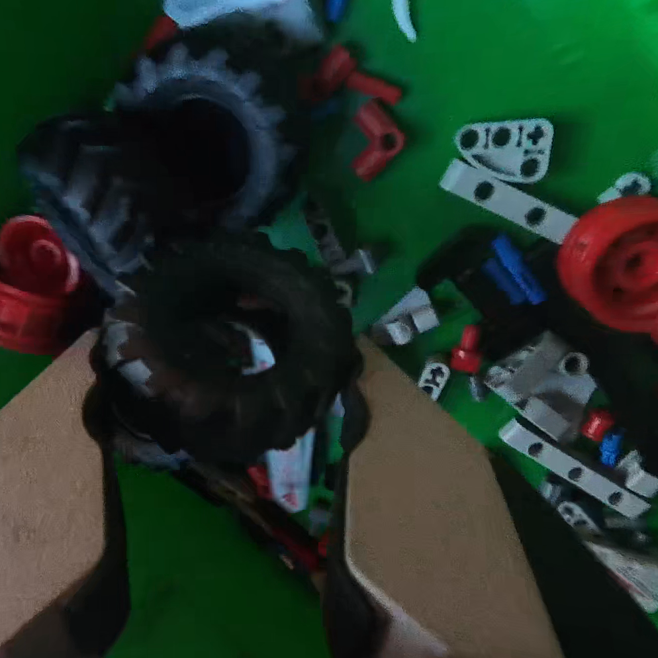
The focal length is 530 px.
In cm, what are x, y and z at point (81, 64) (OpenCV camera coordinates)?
(-6.9, -7.1, 14.4)

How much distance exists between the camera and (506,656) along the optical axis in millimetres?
63

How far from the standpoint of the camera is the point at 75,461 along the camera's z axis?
0.081m

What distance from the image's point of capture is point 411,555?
74mm

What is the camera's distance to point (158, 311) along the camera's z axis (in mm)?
112

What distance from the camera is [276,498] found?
0.216 m

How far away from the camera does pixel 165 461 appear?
15.5 centimetres

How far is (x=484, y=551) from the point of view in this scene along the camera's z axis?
0.077m

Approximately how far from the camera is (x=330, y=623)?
7.6cm

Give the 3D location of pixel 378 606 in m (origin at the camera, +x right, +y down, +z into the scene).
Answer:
(0.006, 0.036, 0.066)

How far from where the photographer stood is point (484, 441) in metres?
0.200
